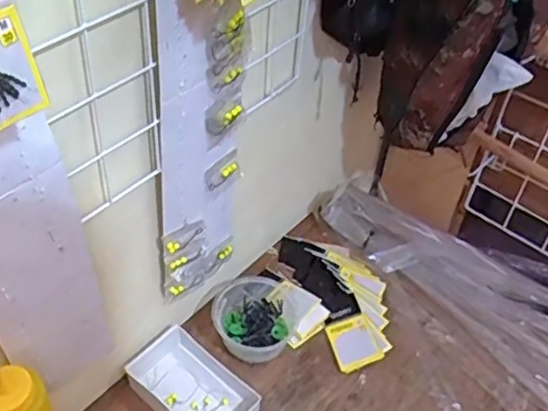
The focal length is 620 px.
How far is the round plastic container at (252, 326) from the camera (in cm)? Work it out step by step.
Opposite edges: (252, 275), (252, 363)
Physical size ≈ 10.8 cm
Apparent size = 363 - 275 = 88 px
Distance = focal length * physical size / apparent size = 620 * 10.8 / 88 = 76.1 cm
